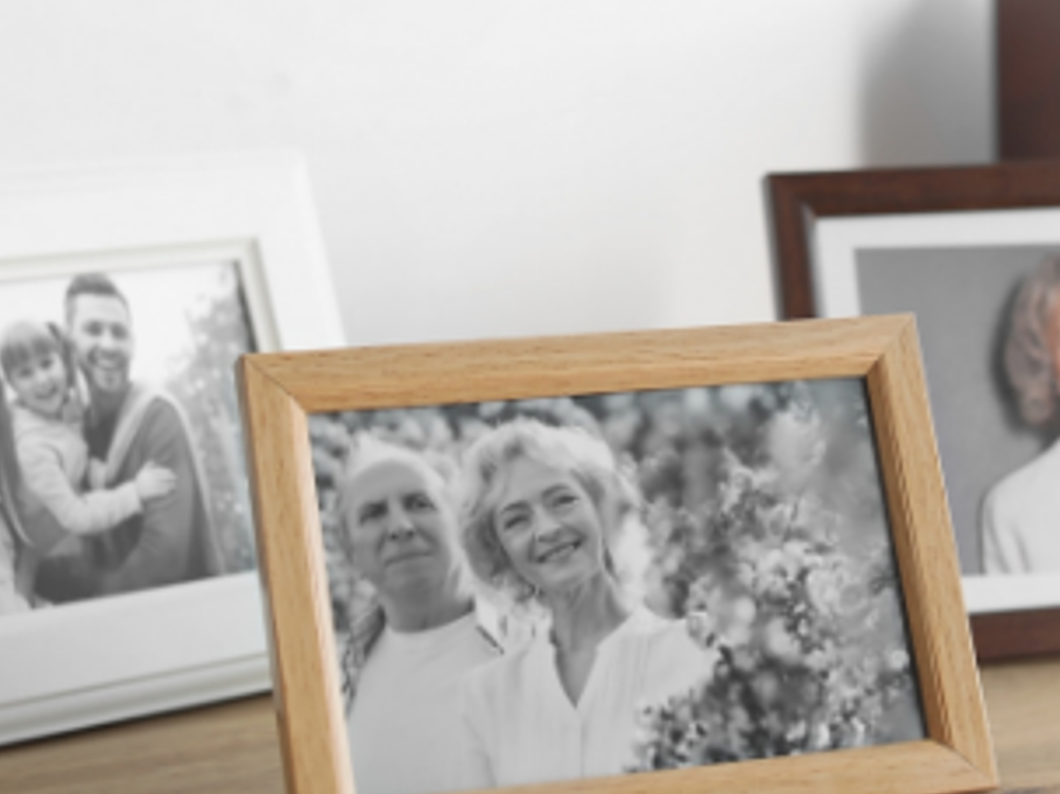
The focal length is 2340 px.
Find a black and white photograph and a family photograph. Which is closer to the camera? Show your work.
Black and white photograph: at (610, 582), depth ~ 58.1 cm
Family photograph: at (43, 438), depth ~ 64.7 cm
Comparison: 58.1 < 64.7
Answer: black and white photograph
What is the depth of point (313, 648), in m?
0.550
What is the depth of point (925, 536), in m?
0.588
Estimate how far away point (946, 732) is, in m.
0.573
